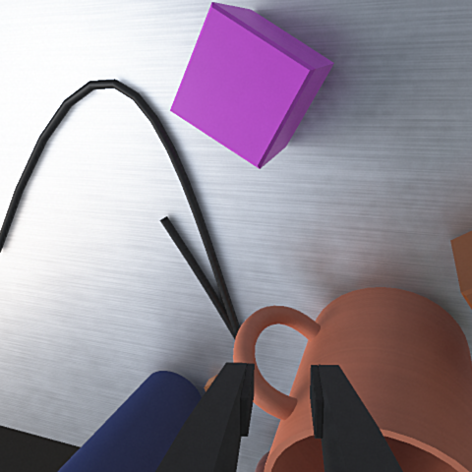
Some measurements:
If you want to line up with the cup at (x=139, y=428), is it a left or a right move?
left

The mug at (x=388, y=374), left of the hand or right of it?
right

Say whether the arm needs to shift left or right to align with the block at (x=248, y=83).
left

